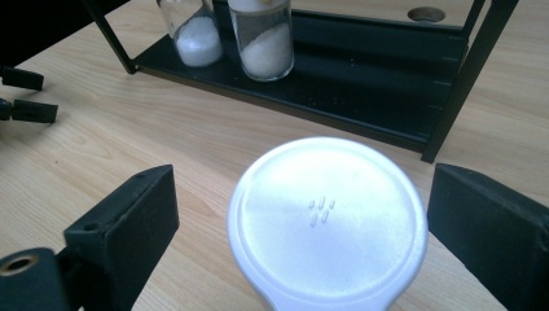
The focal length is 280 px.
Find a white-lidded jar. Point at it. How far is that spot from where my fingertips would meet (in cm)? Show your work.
Where the fingertips would meet: pixel (296, 171), depth ≈ 11.2 cm
White-lidded jar: pixel (262, 16), depth ≈ 25.4 cm
Forward = object depth − fingertip depth = 25.4 − 11.2 = 14.2 cm
Right of the fingertips ≈ -1.9 cm
Down from the fingertips ≈ -13.2 cm
Distance = √(forward² + right² + down²) = √(14.2² + (-1.9)² + (-13.2)²) = 19.5 cm
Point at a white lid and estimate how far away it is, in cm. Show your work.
Pixel: (326, 219)
Opposite edges: (228, 224), (425, 224)
Apparent size = 425 − 228 = 197 px
Actual size ≈ 6.0 cm
Distance from the camera = focal length × actual size ÷ apparent size = 280 × 6.0 ÷ 197 = 8.5 cm
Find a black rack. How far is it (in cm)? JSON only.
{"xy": [380, 80], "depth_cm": 29.8}
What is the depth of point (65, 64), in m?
0.438
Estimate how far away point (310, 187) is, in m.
0.093
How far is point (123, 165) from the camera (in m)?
0.285
